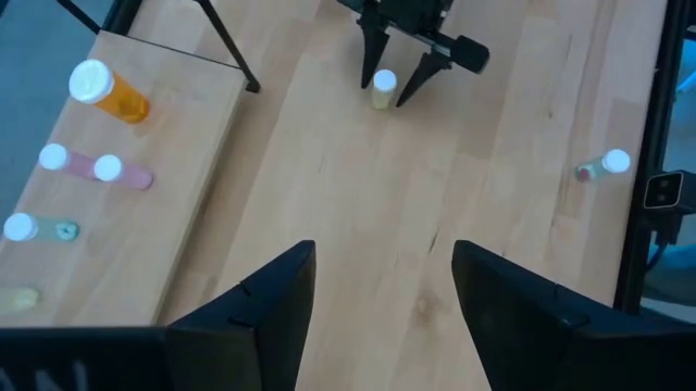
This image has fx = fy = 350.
Query: If I crop the image to keep only what lies left of the gripper, will the pink bottle seen at (112,172) still be in the crop?
Result: Yes.
Query: Facing the same way as the lens, would the orange bottle seen at (100,88) be off to your right or left?
Result: Left.
